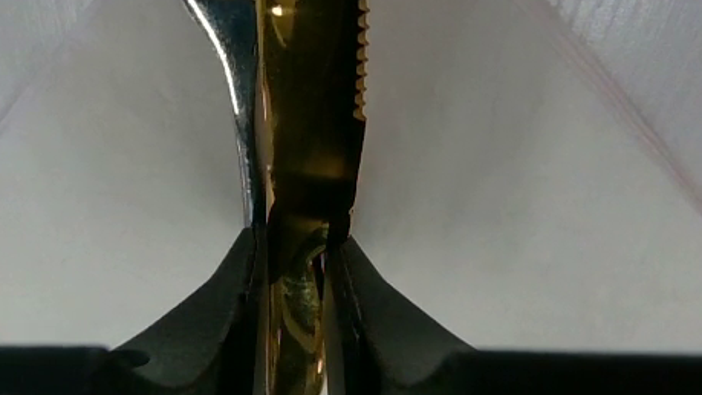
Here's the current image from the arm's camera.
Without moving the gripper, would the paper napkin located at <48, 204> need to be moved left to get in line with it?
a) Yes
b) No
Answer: b)
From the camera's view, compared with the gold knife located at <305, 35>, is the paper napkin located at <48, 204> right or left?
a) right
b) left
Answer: b)
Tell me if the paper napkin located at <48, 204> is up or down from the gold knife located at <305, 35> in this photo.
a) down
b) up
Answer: a)
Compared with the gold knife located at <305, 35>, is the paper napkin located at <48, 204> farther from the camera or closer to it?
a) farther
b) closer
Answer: a)
